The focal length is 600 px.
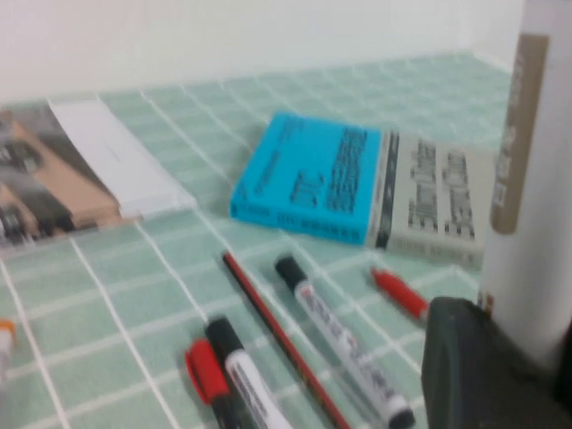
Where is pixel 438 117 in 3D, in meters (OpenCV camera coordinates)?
(0.178, -0.113, 0.709)

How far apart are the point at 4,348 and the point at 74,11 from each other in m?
0.402

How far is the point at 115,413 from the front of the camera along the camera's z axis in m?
0.314

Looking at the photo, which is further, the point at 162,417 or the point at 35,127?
the point at 35,127

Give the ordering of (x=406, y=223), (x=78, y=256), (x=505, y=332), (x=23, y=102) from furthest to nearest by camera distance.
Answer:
(x=23, y=102), (x=406, y=223), (x=78, y=256), (x=505, y=332)

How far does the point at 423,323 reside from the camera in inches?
15.77

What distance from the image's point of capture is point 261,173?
50.8cm

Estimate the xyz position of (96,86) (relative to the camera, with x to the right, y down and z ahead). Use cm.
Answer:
(-20.8, -14.0, 66.3)

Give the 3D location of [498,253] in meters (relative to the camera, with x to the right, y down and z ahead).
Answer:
(0.036, 0.007, 0.104)

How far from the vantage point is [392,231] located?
457mm

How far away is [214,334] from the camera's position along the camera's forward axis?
35.7cm

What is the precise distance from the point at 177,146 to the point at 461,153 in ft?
0.897

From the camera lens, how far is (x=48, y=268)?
40.2 centimetres

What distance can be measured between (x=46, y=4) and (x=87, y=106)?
0.349ft

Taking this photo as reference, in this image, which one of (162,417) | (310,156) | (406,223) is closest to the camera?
(162,417)

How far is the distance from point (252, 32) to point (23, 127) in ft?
1.000

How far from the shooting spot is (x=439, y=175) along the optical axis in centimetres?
54.2

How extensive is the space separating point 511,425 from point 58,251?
39.6cm

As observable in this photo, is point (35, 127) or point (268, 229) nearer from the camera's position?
point (268, 229)

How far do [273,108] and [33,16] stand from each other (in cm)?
26.0

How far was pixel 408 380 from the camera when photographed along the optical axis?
14.07 inches

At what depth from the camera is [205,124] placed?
0.623 meters
